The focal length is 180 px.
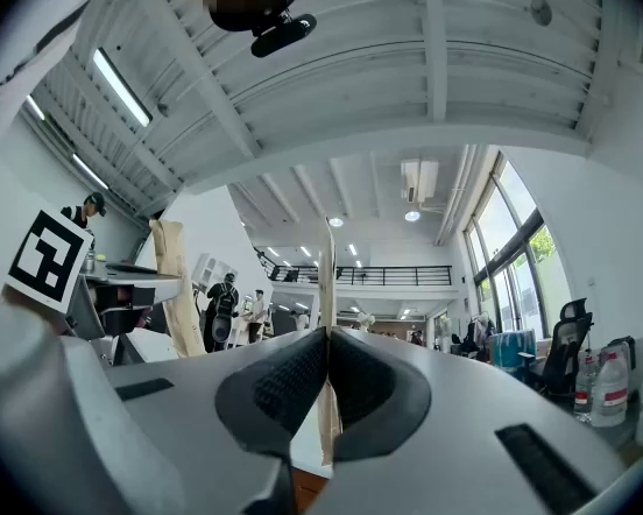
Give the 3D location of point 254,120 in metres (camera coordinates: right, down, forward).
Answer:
(-0.694, -1.357, 1.426)

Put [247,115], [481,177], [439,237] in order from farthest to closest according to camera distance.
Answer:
[439,237] → [481,177] → [247,115]

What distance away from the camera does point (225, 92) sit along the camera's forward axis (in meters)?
1.15

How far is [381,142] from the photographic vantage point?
1.25 m

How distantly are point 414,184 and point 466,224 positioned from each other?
2319 millimetres

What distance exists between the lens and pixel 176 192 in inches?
86.98

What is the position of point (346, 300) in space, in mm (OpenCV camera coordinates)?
(952, 1645, 6676)

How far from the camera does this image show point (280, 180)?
6.10 meters

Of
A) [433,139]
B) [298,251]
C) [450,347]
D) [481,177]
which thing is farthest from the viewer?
[298,251]

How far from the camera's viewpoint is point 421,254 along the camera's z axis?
5.89m

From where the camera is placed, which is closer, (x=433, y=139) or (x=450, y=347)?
(x=433, y=139)

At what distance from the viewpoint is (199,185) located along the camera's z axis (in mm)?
2103

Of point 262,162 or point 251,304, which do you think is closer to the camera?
point 262,162

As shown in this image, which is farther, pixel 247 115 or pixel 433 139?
pixel 247 115

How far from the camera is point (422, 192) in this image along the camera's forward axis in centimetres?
449.5

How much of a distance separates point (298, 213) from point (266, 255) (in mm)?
2680

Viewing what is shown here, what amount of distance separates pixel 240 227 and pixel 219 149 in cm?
272.2

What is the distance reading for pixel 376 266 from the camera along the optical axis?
6.33 m

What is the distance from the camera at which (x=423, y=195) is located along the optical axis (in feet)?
14.99

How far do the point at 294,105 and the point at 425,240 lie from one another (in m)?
6.30

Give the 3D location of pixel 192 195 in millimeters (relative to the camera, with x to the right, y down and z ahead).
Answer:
(-2039, -943, 2349)

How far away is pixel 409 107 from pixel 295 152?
1105 millimetres

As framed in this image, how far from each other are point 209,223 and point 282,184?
3761 mm
